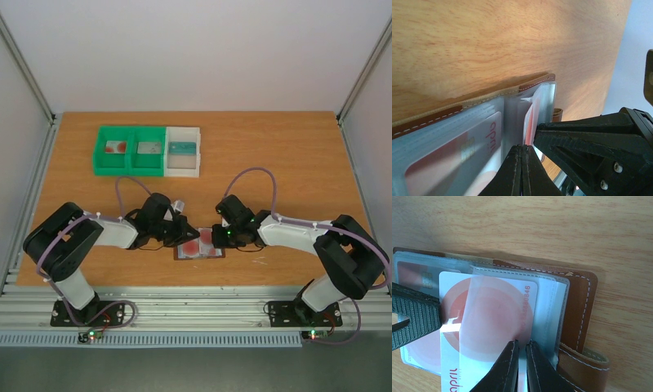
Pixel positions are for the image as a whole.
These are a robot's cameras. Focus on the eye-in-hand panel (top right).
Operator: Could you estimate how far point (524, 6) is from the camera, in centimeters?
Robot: It's about 10.2 cm away.
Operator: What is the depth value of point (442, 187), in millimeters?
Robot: Somewhere near 64 mm.
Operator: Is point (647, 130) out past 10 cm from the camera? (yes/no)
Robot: yes
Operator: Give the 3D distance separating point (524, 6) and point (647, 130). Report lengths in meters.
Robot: It's about 0.128 m.
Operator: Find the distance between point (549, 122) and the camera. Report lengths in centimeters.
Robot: 15.1 cm.
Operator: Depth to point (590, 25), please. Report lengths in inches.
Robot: It's 8.6 in away.
